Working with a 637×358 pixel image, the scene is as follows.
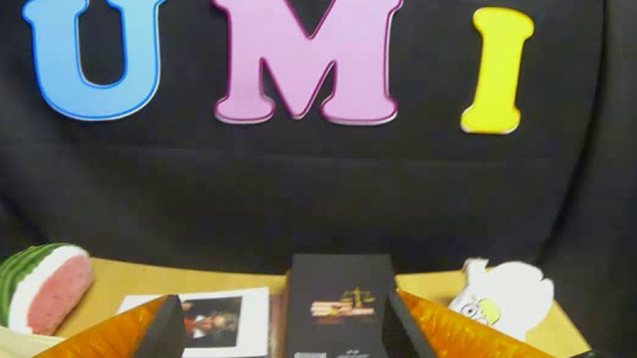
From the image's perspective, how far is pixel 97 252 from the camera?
2.962 ft

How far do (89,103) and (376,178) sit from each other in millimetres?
677

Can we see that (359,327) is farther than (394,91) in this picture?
No

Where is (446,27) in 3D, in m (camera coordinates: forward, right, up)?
(0.763, 0.281, 0.364)

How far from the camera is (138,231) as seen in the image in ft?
2.951

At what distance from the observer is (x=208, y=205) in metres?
0.888

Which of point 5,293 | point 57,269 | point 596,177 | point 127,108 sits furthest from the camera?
point 596,177

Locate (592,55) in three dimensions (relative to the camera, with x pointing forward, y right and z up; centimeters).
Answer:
(81.2, 73.0, 34.5)

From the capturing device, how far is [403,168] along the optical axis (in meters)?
0.889

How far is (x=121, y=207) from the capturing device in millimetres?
871

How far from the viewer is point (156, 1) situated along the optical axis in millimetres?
686

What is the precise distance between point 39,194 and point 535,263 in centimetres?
140.5

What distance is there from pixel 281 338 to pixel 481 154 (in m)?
0.652

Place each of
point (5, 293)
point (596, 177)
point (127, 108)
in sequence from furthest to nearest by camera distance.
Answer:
point (596, 177)
point (127, 108)
point (5, 293)

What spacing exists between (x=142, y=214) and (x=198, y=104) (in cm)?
34.1

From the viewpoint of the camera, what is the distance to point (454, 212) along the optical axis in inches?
37.43

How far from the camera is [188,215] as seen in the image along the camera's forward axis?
89.5 centimetres

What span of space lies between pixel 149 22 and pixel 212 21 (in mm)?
136

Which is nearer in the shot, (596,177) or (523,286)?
(523,286)

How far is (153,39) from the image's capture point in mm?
720

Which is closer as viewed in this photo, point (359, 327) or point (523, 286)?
point (359, 327)

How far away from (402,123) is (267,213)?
1.255 ft

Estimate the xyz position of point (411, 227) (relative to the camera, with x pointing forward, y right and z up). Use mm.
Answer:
(955, 228, -140)
